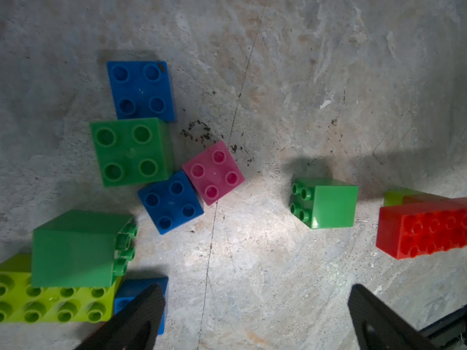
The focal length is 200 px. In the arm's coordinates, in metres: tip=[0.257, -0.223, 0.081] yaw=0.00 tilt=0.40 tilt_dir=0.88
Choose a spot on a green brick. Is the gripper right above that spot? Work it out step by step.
Green brick: at (132, 142)
Going straight down, the gripper lands at: (232, 226)
Gap right in the picture ~ -0.057 m
Gap up in the picture ~ 0.066 m
Picture right, in the arm's axes = (cos(yaw), sin(yaw)) = (cos(0.00), sin(0.00)) = (1.000, 0.000)
Picture up, in the arm's axes = (-sin(yaw), cos(yaw)) = (0.000, 1.000)
Move = gap right * picture right + gap up * picture up = -0.057 * (1.000, 0.000) + 0.066 * (0.000, 1.000) = (-0.057, 0.066) m
Target = tip + move = (0.257, -0.223) + (-0.057, 0.066) = (0.200, -0.157) m
Length of the move = sqrt((-0.057)**2 + 0.066**2) = 0.087 m
Lined up (within 0.02 m)? 0.087 >= 0.02, so no
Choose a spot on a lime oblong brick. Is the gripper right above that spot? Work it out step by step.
Lime oblong brick: at (40, 303)
Going straight down, the gripper lands at: (232, 226)
Gap right in the picture ~ -0.123 m
Gap up in the picture ~ -0.025 m
Picture right, in the arm's axes = (cos(yaw), sin(yaw)) = (cos(0.00), sin(0.00)) = (1.000, 0.000)
Picture up, in the arm's axes = (-sin(yaw), cos(yaw)) = (0.000, 1.000)
Move = gap right * picture right + gap up * picture up = -0.123 * (1.000, 0.000) + (-0.025) * (0.000, 1.000) = (-0.123, -0.025) m
Target = tip + move = (0.257, -0.223) + (-0.123, -0.025) = (0.134, -0.248) m
Length of the move = sqrt((-0.123)**2 + (-0.025)**2) = 0.126 m
Lined up (within 0.02 m)? 0.126 >= 0.02, so no
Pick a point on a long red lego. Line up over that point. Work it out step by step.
Long red lego: at (420, 227)
Going straight down, the gripper lands at: (232, 226)
Gap right in the picture ~ 0.128 m
Gap up in the picture ~ 0.008 m
Picture right, in the arm's axes = (cos(yaw), sin(yaw)) = (cos(0.00), sin(0.00)) = (1.000, 0.000)
Picture up, in the arm's axes = (-sin(yaw), cos(yaw)) = (0.000, 1.000)
Move = gap right * picture right + gap up * picture up = 0.128 * (1.000, 0.000) + 0.008 * (0.000, 1.000) = (0.128, 0.008) m
Target = tip + move = (0.257, -0.223) + (0.128, 0.008) = (0.385, -0.215) m
Length of the move = sqrt(0.128**2 + 0.008**2) = 0.128 m
Already lined up (within 0.02 m)? 0.128 >= 0.02, so no
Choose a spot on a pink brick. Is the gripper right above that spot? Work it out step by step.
Pink brick: at (213, 173)
Going straight down, the gripper lands at: (232, 226)
Gap right in the picture ~ -0.016 m
Gap up in the picture ~ 0.046 m
Picture right, in the arm's axes = (cos(yaw), sin(yaw)) = (cos(0.00), sin(0.00)) = (1.000, 0.000)
Picture up, in the arm's axes = (-sin(yaw), cos(yaw)) = (0.000, 1.000)
Move = gap right * picture right + gap up * picture up = -0.016 * (1.000, 0.000) + 0.046 * (0.000, 1.000) = (-0.016, 0.046) m
Target = tip + move = (0.257, -0.223) + (-0.016, 0.046) = (0.241, -0.177) m
Length of the move = sqrt((-0.016)**2 + 0.046**2) = 0.049 m
Lined up (within 0.02 m)? 0.049 >= 0.02, so no
